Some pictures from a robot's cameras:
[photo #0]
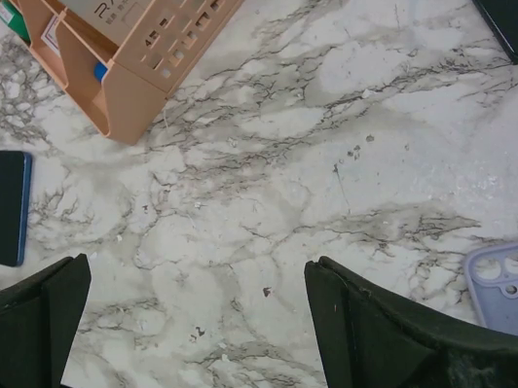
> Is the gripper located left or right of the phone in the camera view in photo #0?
Right
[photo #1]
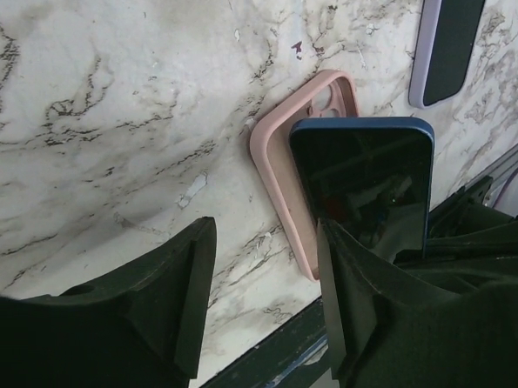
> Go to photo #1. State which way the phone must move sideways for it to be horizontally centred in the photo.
Left
